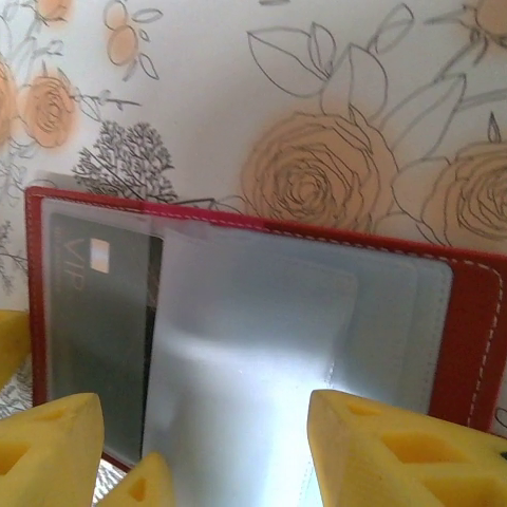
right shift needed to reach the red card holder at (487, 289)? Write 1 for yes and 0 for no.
1
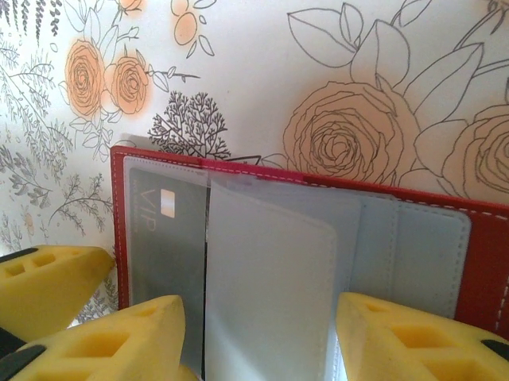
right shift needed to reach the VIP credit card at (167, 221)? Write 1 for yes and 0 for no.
0
